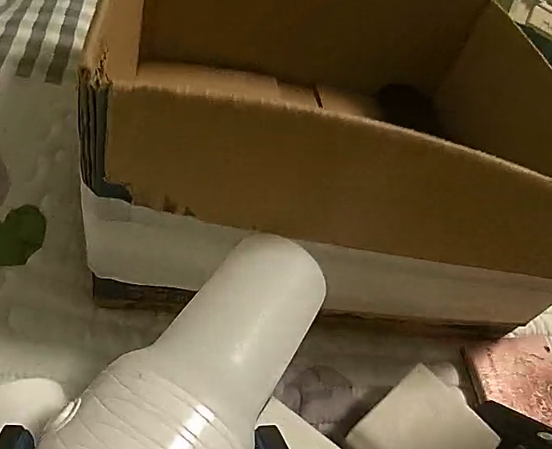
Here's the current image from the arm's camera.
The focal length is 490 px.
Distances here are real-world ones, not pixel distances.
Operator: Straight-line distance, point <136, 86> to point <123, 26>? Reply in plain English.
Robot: Approximately 4 inches.
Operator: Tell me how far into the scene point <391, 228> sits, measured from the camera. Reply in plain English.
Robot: Point <391, 228> sits about 6 inches away.
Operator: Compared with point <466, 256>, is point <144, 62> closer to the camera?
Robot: nope
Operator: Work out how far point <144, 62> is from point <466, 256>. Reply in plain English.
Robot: 9 inches or so.
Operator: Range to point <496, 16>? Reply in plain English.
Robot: 11 inches, roughly.
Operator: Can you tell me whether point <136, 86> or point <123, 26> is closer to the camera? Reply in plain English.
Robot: Should be point <136, 86>.
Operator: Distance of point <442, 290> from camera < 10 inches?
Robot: yep
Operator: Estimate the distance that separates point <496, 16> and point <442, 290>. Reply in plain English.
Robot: Straight line: 8 inches.
